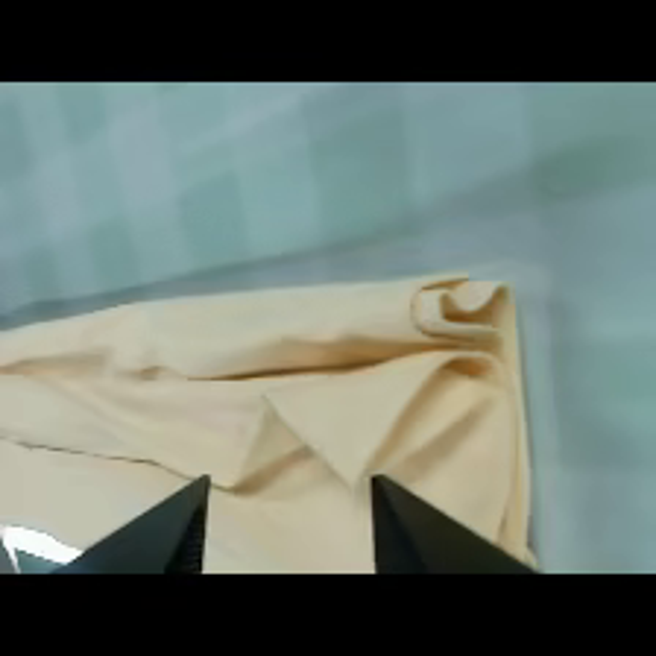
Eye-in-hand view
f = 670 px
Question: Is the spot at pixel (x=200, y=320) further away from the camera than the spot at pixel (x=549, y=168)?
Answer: Yep.

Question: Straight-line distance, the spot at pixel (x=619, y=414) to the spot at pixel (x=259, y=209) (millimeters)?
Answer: Approx. 146 mm.

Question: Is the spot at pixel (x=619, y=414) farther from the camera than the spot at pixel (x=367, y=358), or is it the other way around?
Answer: The spot at pixel (x=367, y=358).

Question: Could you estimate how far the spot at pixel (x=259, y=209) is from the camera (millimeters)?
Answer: Approx. 260 mm.

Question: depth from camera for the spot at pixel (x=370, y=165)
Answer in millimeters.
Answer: Approx. 220 mm.

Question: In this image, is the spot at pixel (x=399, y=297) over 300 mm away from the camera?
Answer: Nope.

